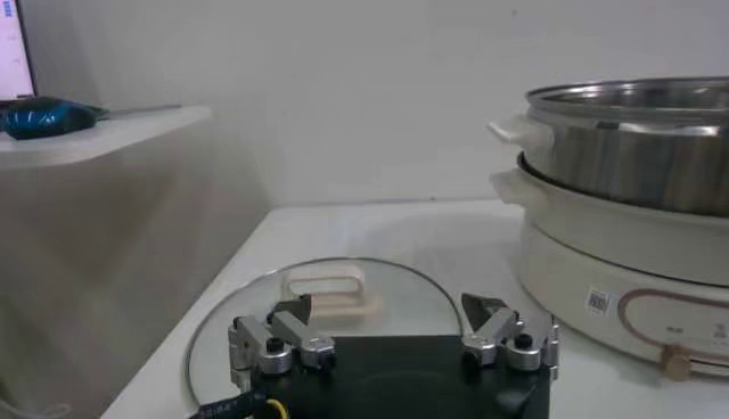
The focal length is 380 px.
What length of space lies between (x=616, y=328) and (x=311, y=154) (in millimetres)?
577

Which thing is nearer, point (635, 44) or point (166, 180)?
point (635, 44)

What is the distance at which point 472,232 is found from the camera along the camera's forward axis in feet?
1.99

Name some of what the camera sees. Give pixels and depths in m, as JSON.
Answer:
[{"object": "cover", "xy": [343, 302], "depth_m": 0.392}]

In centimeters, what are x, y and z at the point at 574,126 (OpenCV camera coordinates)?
(17.7, -7.5, 31.4)

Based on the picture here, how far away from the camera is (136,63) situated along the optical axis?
0.71m

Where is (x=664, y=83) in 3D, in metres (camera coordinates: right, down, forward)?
(0.367, -0.161, 0.456)

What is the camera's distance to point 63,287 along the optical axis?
94.1 cm

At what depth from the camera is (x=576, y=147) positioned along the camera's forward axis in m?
0.32

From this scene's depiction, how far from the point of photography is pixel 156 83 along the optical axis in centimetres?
72.5

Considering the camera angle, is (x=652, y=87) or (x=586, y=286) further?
(x=652, y=87)

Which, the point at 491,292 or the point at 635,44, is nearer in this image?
the point at 491,292

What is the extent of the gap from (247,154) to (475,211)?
46.1 cm

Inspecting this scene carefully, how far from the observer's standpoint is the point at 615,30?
61.0 cm

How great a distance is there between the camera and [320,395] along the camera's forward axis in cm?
13.7

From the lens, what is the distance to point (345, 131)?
2.371 feet

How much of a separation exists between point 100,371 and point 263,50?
99.7cm

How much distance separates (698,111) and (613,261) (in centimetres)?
12.7
